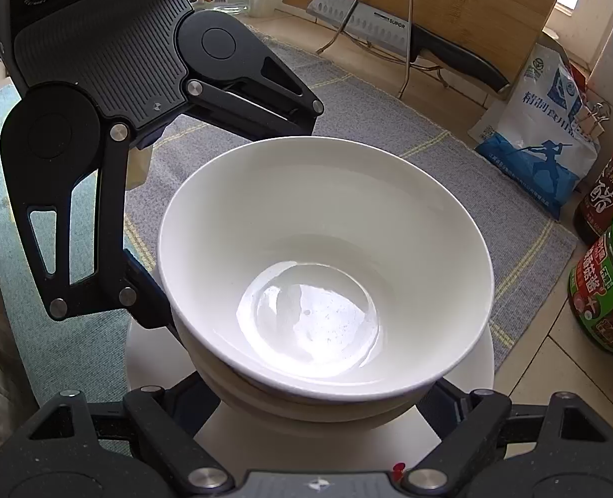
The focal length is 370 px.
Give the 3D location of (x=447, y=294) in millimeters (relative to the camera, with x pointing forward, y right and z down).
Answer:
(117, 47, 15)

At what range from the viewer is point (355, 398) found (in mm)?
80

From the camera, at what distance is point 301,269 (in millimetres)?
150

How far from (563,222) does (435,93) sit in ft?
0.755

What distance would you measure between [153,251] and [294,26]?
1.598ft

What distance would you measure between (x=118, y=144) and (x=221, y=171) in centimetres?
4.5

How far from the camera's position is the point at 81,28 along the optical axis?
4.36 inches

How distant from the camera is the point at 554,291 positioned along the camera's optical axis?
25.2 centimetres

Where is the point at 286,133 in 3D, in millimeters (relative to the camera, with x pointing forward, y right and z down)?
(177, -10, -57)

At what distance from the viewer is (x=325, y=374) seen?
0.407 feet

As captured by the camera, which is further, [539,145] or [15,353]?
[539,145]

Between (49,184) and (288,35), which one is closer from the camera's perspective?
(49,184)

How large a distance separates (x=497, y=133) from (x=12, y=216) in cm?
47.6

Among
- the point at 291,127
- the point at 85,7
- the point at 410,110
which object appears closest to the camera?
the point at 85,7

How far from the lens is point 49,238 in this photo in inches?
9.41

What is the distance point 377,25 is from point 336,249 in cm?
37.4

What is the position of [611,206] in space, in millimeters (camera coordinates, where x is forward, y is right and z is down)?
(252, 273, -46)

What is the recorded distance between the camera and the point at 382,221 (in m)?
0.145

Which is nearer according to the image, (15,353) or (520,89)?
(15,353)

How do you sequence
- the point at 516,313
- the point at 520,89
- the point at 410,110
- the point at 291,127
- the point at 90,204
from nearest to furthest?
the point at 291,127 → the point at 516,313 → the point at 90,204 → the point at 520,89 → the point at 410,110

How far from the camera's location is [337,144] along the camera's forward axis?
0.142m

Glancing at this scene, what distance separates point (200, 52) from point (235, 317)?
0.119 metres

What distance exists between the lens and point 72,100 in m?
0.116
